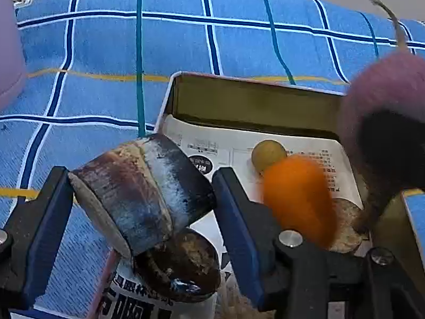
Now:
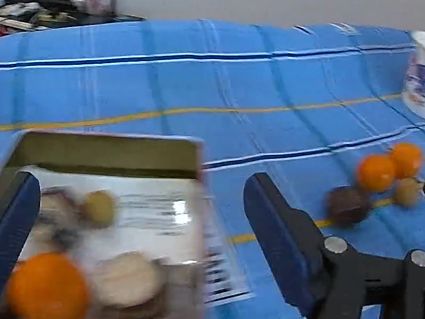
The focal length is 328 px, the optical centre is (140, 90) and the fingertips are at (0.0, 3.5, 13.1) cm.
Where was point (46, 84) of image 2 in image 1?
[168, 38]
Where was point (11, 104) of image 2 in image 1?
[126, 55]
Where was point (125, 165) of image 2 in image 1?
[275, 122]
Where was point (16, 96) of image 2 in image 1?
[132, 47]
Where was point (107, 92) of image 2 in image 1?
[231, 53]
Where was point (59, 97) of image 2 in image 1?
[180, 52]
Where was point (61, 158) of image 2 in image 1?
[206, 110]
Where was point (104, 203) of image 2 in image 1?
[277, 153]
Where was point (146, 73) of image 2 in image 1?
[270, 38]
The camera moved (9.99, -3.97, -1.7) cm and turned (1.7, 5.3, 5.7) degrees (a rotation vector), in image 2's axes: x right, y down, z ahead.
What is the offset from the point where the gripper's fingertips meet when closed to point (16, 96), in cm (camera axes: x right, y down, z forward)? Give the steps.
Same point in image 1: (132, 47)
Lens distortion: too large to triangulate
Depth ≈ 35.2 cm
Right of the camera ≈ -14.1 cm
Down from the camera ≈ 0.7 cm
From the fingertips = (right, down, depth) − fingertips = (-14.1, 0.7, 35.2) − (0.0, 3.5, 13.1) = (-14.1, -2.8, 22.1) cm
Between the fingers? no
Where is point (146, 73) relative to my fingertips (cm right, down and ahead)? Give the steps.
Same point in image 1: (270, 38)
Lens distortion: too large to triangulate
Depth ≈ 37.8 cm
Right of the camera = (x − centre x) × depth ÷ focal length = (146 − 140) × 37.8 ÷ 328 = 0.7 cm
Down from the camera = (y − centre y) × depth ÷ focal length = (73 − 90) × 37.8 ÷ 328 = -2.0 cm
From the fingertips = (right, down, depth) − fingertips = (0.7, -2.0, 37.8) − (0.0, 3.5, 13.1) = (0.7, -5.5, 24.7) cm
Between the fingers? no
